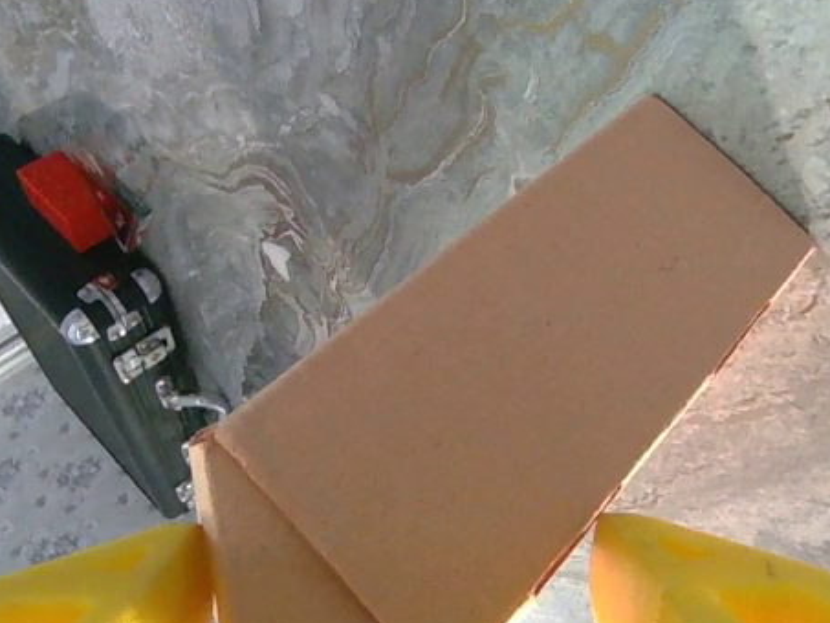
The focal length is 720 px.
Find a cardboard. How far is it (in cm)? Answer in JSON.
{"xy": [396, 497], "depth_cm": 9.0}
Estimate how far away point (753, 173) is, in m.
0.128
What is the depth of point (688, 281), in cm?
11.5
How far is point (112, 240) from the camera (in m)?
0.446
